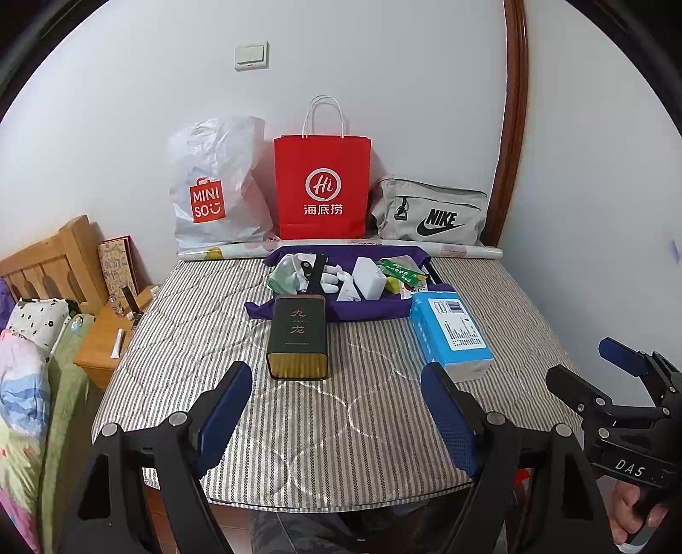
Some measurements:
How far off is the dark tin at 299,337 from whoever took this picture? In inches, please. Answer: 13.4 inches
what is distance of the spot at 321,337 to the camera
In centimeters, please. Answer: 34.4 centimeters
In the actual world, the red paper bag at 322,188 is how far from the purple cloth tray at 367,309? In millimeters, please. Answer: 332 millimeters
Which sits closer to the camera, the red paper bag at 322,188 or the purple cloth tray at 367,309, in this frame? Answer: the purple cloth tray
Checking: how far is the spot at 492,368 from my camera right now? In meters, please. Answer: 0.378 meters
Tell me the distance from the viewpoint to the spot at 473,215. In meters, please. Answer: 0.642 meters
